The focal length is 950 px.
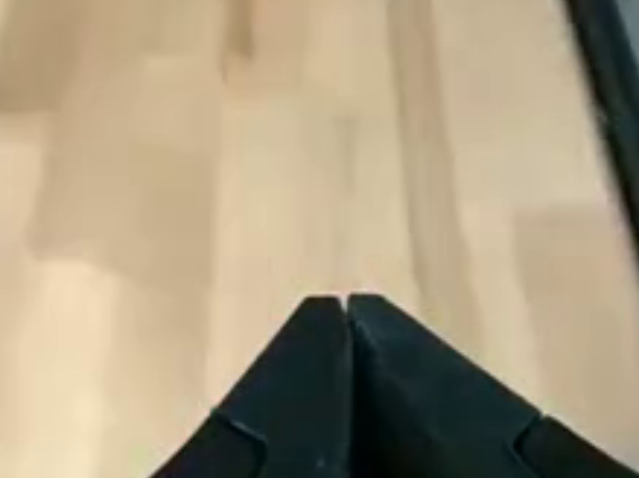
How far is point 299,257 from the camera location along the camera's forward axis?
0.453 meters

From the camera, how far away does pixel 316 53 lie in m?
0.531

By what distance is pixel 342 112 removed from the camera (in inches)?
19.86

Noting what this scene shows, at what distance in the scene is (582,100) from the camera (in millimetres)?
499

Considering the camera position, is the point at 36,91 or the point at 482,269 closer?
the point at 482,269

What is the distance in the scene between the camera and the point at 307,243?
0.457 meters

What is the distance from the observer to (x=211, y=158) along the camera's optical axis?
0.491m

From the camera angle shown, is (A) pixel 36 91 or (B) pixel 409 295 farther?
(A) pixel 36 91

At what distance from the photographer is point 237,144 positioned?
1.625 feet

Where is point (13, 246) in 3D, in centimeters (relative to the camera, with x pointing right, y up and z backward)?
(-15.5, -0.4, -46.6)

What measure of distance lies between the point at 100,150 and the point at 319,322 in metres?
0.421

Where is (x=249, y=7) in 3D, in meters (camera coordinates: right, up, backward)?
(-0.043, 0.139, -0.558)

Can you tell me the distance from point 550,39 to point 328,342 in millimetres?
467

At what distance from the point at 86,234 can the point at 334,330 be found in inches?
15.39

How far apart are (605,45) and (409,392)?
0.472 metres

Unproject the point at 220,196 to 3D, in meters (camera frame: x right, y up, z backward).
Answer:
(-0.051, 0.022, -0.476)

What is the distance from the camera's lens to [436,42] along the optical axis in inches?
20.86

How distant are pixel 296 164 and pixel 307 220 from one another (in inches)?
1.40

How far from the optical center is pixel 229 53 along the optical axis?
1.757 feet

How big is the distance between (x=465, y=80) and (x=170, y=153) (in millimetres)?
162
